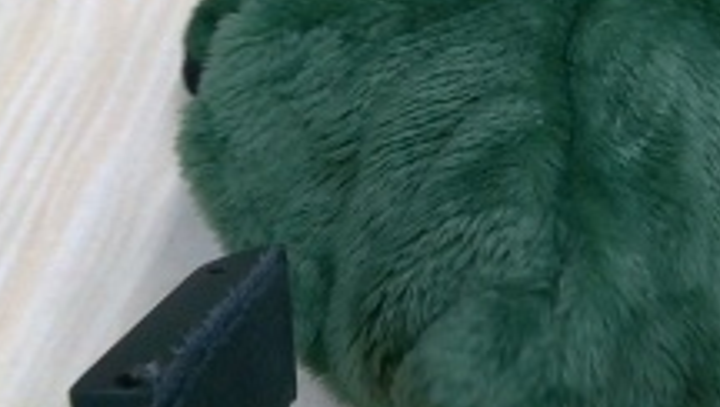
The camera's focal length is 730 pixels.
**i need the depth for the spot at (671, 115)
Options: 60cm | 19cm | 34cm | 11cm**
11cm

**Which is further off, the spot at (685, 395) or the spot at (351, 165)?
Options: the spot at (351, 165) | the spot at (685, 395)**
the spot at (351, 165)

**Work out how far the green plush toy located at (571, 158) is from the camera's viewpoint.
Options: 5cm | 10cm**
10cm

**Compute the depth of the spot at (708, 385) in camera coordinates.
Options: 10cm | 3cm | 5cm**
10cm

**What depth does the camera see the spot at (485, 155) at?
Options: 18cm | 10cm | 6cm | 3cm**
10cm

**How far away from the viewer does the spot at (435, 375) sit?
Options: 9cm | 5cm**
9cm

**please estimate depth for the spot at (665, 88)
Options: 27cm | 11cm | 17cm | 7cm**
11cm

